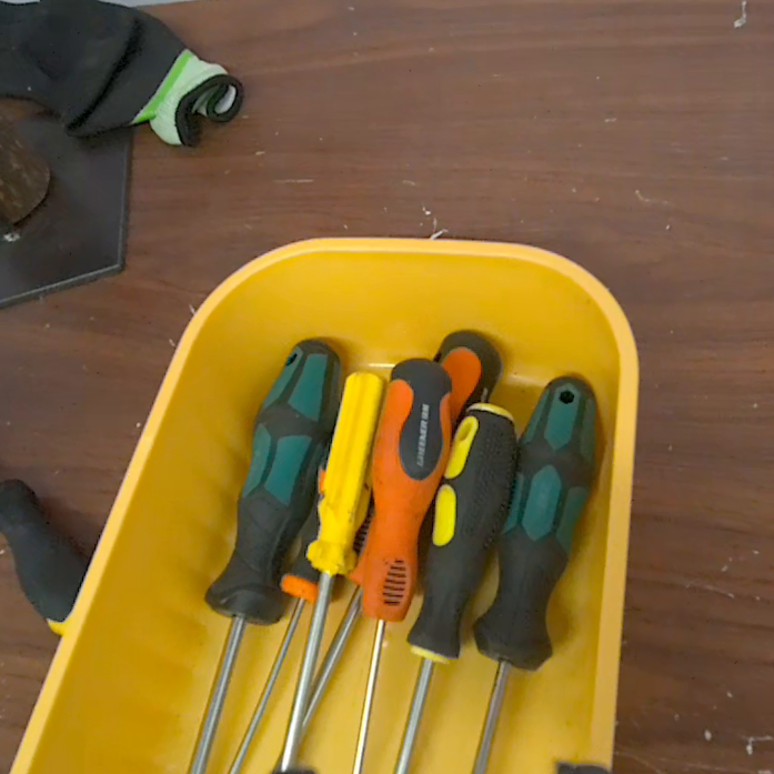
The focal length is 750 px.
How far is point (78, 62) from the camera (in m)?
0.484
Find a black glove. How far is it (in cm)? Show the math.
Location: (70, 53)
Opposite edges: (64, 123), (122, 6)
Size in pixels = √((122 - 64)² + (123 - 6)²) = 131 px
Physical size ≈ 8.6 cm
Depth = focal length × physical size / size in pixels = 750 × 8.6 / 131 = 49.2 cm
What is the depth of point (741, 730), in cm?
24.1
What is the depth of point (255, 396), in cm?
31.6
